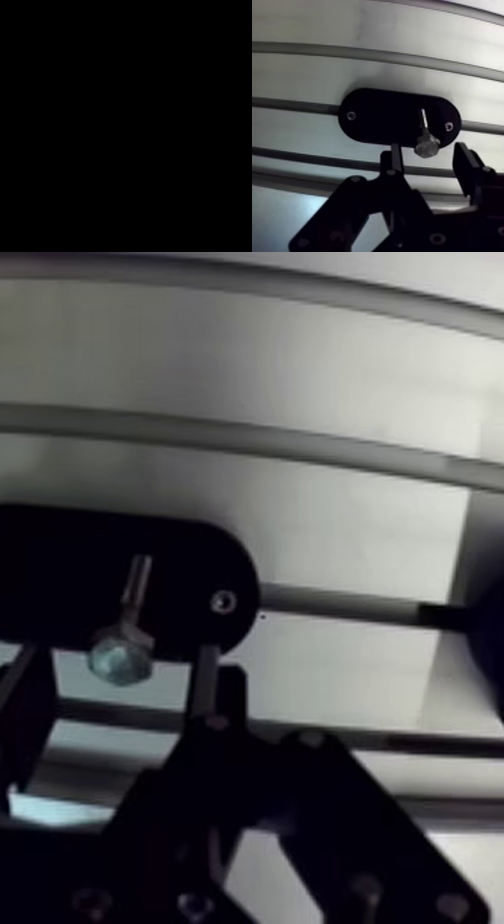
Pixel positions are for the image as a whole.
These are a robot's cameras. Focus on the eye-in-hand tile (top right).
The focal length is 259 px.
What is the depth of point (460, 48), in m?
0.20
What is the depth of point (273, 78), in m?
0.20
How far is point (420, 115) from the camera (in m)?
0.20
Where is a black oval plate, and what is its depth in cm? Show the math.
Pixel: (368, 119)
Opposite edges: (338, 112), (461, 125)
Size in pixels = √((461 - 338)² + (125 - 112)²) = 124 px
True size ≈ 10.4 cm
Depth = focal length × true size / size in pixels = 259 × 10.4 / 124 = 21.7 cm
